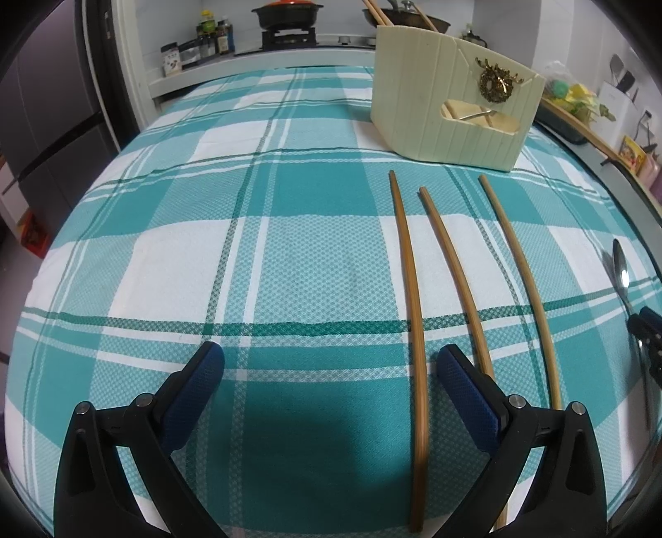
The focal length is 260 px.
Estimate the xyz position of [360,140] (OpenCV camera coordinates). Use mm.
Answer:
(28, -116, 200)

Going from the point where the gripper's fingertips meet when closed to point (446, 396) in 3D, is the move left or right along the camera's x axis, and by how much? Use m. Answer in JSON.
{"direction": "right", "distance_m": 0.047}

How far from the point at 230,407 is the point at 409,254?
10.7 centimetres

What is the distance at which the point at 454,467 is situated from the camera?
6.7 cm

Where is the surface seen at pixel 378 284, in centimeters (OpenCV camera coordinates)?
(2.3, 0.5, 11.5)

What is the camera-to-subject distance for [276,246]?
0.128 metres

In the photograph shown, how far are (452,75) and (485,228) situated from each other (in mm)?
110

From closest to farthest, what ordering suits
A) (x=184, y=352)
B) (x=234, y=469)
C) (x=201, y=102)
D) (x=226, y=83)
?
(x=234, y=469) < (x=184, y=352) < (x=201, y=102) < (x=226, y=83)

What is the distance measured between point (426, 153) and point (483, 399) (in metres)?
0.180

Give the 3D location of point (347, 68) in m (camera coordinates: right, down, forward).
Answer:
(0.041, -0.444, 0.419)

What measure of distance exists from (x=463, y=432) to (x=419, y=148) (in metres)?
0.189

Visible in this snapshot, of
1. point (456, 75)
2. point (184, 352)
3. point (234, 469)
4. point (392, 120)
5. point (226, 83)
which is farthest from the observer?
point (226, 83)

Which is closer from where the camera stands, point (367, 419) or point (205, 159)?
point (367, 419)

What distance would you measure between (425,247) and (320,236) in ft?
0.185

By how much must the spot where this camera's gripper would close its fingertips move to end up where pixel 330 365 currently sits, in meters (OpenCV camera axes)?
(0.001, 0.000, -0.036)

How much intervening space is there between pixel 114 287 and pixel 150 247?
0.034m

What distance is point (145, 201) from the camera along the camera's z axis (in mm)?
157

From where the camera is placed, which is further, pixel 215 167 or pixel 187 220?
pixel 215 167

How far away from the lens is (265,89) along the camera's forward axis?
0.326m

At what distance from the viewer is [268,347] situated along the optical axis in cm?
9.8

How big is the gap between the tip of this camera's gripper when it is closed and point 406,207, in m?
0.092

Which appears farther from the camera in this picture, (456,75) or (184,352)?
(456,75)

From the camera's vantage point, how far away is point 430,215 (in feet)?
0.465

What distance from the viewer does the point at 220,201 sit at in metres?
0.151

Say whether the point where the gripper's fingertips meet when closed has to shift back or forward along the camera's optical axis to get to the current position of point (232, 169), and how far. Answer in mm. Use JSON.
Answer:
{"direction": "forward", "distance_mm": 43}

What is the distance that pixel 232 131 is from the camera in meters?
0.219

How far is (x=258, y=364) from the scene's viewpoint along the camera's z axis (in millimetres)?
93
